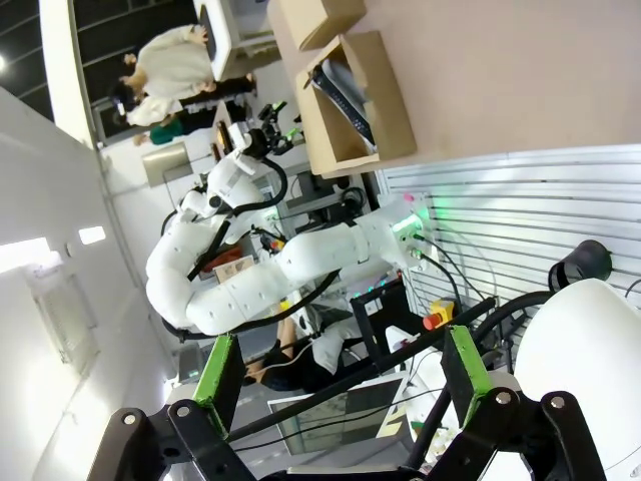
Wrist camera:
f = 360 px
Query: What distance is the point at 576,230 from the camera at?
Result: 525 millimeters
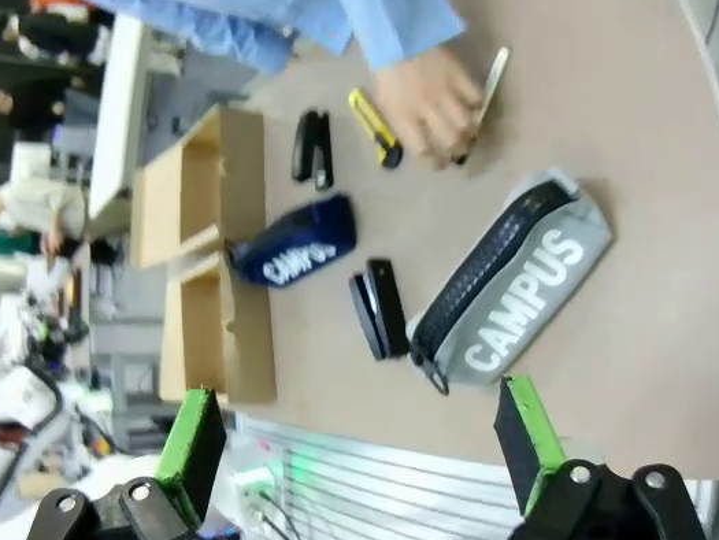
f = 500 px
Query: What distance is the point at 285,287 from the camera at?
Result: 761 millimeters
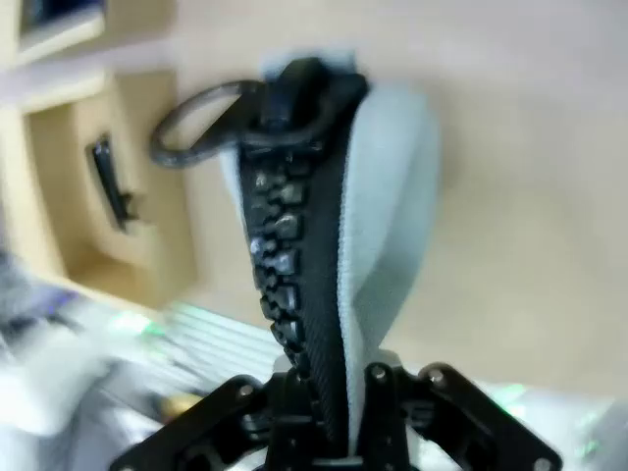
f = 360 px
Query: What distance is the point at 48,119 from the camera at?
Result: 330 millimeters
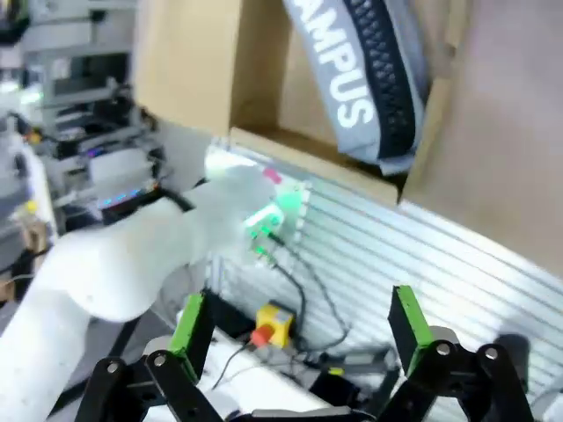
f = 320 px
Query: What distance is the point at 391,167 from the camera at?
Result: 239 millimeters
